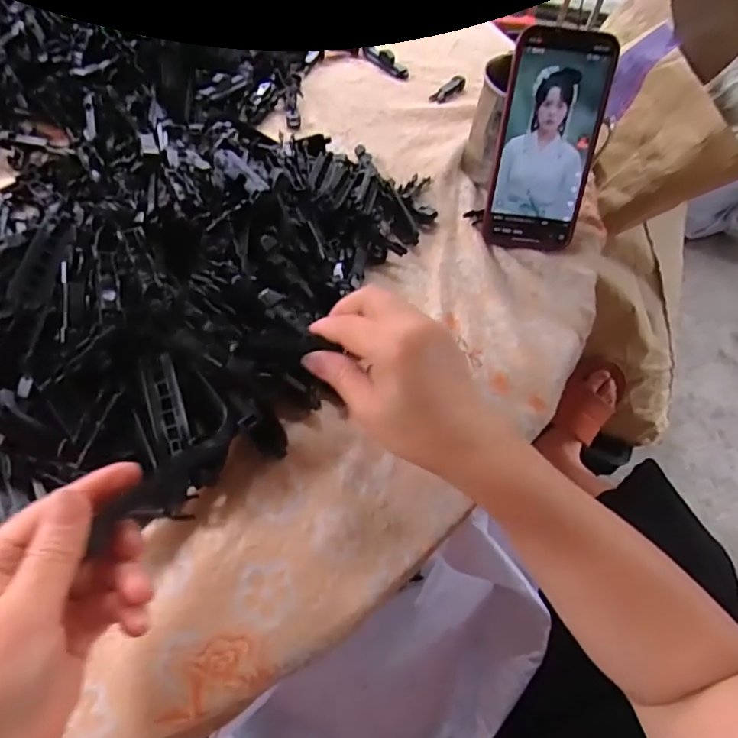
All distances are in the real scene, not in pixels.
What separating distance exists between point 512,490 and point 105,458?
0.230 metres

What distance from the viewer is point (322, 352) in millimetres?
314

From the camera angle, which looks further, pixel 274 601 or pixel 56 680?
pixel 274 601

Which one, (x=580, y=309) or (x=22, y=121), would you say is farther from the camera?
(x=22, y=121)

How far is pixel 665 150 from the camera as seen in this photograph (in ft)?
1.525

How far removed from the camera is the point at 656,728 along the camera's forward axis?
1.035 feet

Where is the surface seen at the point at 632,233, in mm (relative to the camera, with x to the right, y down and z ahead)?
(347, -178, 701)

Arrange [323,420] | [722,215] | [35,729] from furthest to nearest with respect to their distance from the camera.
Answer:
[722,215] > [323,420] > [35,729]

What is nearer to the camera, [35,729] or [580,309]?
[35,729]

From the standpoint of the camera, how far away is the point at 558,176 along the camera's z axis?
42.2 centimetres

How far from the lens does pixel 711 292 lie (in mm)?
1255

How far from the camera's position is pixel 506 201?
434 mm

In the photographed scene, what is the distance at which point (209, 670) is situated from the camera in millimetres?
270

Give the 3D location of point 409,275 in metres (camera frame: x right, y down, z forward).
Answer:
(0.032, -0.075, 0.427)

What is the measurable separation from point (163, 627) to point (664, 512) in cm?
48.3

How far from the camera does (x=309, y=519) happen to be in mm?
316

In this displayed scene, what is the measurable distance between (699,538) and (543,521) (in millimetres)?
317

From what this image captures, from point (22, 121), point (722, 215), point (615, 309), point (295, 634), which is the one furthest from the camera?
point (722, 215)

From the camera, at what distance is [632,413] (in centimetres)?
80.6

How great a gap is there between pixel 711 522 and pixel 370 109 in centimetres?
112.6

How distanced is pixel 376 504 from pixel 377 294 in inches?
4.99

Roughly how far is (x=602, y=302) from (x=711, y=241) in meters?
0.761

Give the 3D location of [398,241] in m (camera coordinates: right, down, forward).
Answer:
(0.024, -0.106, 0.443)
